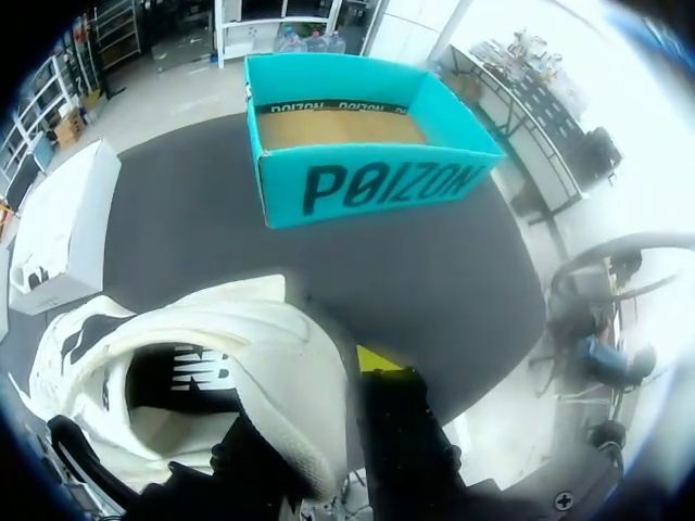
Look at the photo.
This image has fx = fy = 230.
How far does the camera sit from point (393, 219)?
1) 15 inches 2) 22 inches
Answer: 1
How far does the camera sit from point (414, 131)?
1) 19 inches 2) 9 inches
Answer: 1
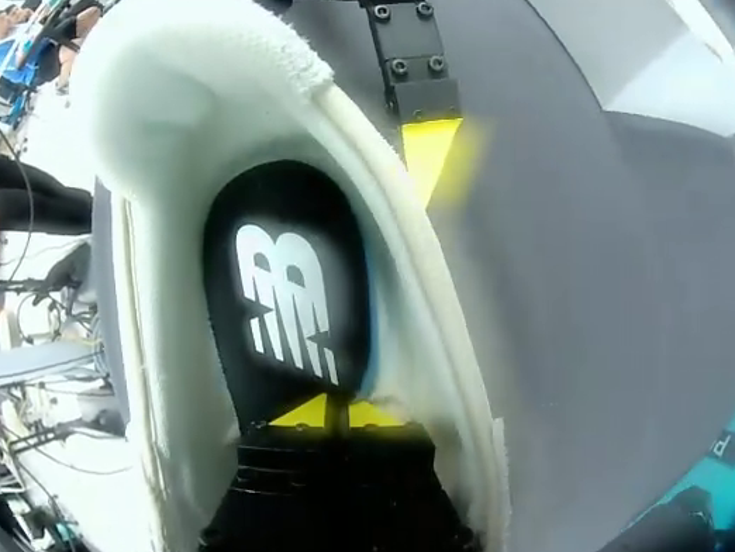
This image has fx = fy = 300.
How far does the camera sit from the black insole at pixel (289, 293)?
1) 28 inches 2) 8 inches 3) 15 inches 4) 4 inches
Answer: 4
How far does the camera sit from point (314, 220)?
1) 2 inches 2) 4 inches
Answer: 2
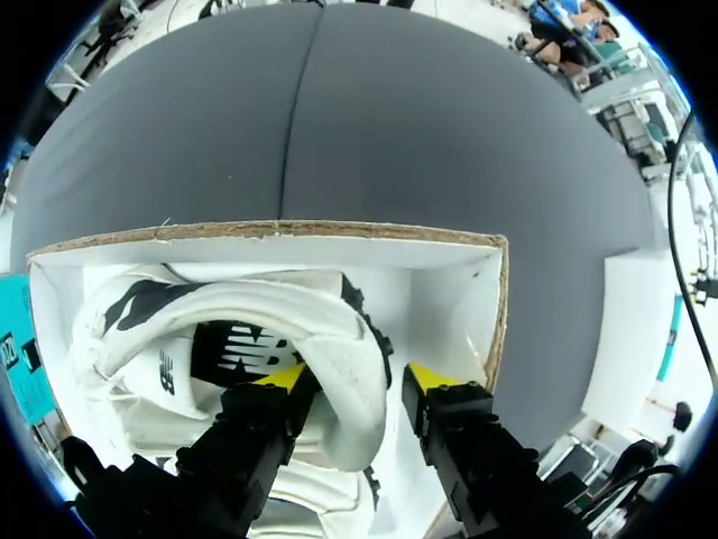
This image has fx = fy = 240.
How far does the camera sit from the white shoe at pixel (338, 371)?
1) 3 inches 2) 12 inches 3) 7 inches 4) 23 inches
Answer: 1
How far does the camera sit from point (429, 120)?
1) 1 inch 2) 4 inches 3) 7 inches 4) 2 inches
Answer: 3
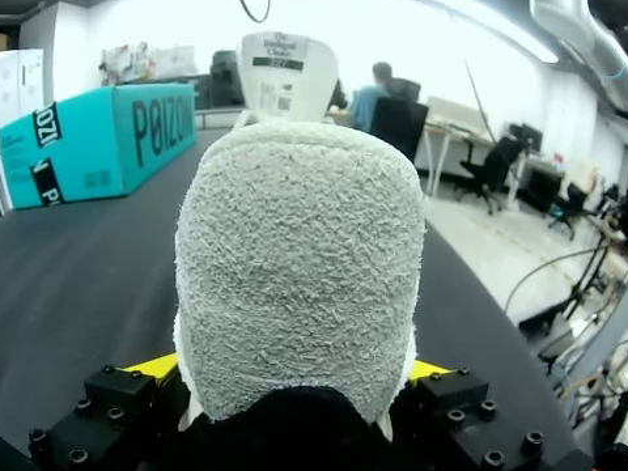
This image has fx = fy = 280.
How far does the camera sit from the shoe at pixel (302, 258)? No need to be exact.
Answer: 2 inches
How far does the camera sit from point (488, 198)?
1) 227 inches 2) 118 inches
Answer: 2
